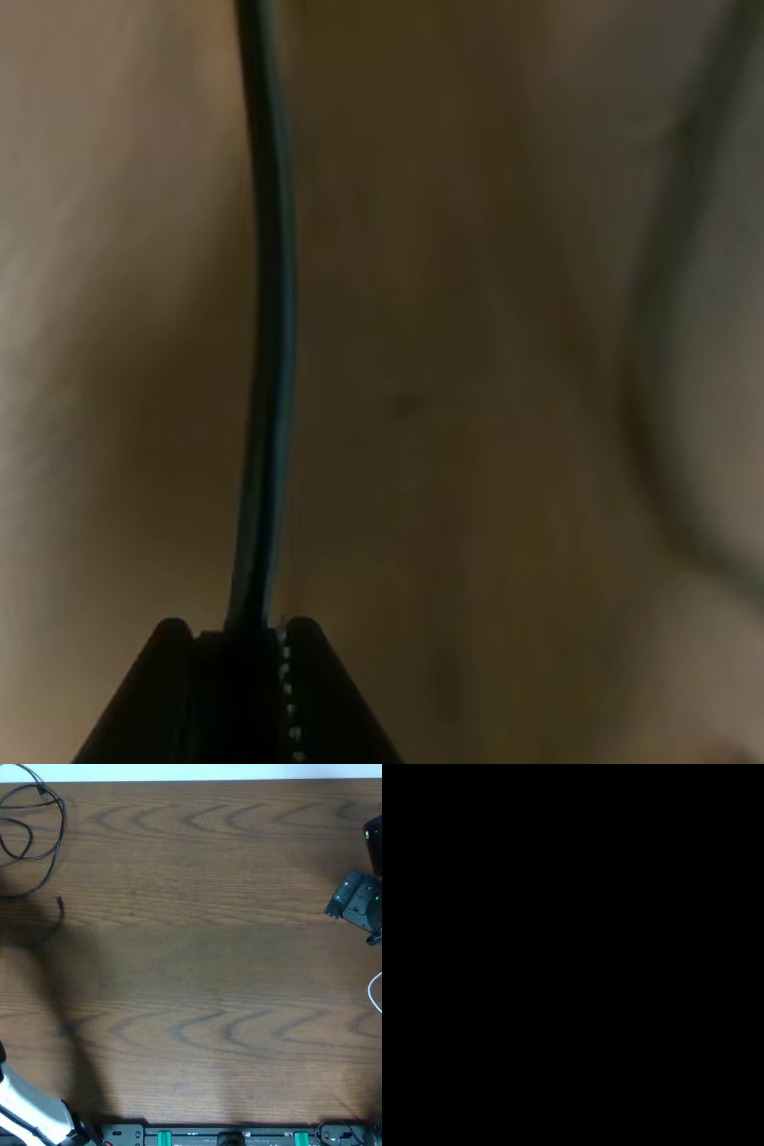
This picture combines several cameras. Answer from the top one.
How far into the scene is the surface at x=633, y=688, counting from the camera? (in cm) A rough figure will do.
18cm

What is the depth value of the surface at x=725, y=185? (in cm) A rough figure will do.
17cm

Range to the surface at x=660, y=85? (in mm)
156mm

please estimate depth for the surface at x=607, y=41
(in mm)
149mm

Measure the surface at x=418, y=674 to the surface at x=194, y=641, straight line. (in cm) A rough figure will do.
8cm

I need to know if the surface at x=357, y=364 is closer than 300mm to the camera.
yes

